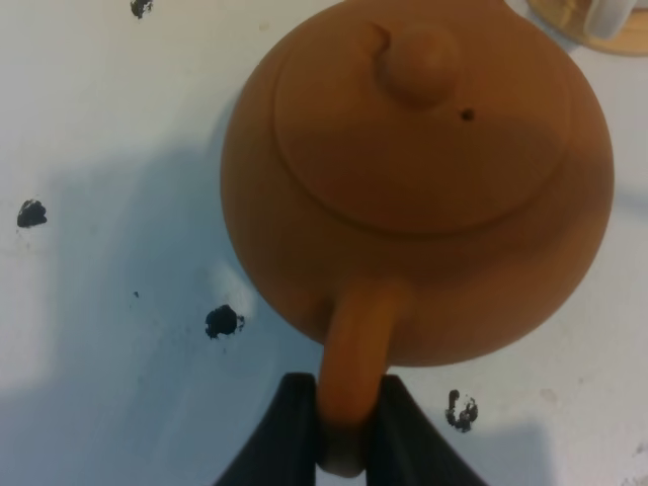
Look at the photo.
### Can you tell how far the surface at [21, 370] is from the camera? (Unit: cm)
18.0 cm.

### From the camera's point of view, is the surface at [17, 377] more than 42 cm away? Return a boolean.
False

### Is the surface at [493, 421] less than 38 cm away from where the picture was taken? Return a boolean.
True

### Estimate the true distance between the surface at [493, 421] and the surface at [21, 370]. (Unit: cm)
13.5 cm.

### Give an estimate of the distance between the surface at [18, 238] and the surface at [135, 162]. (Unit: cm)
4.2 cm.

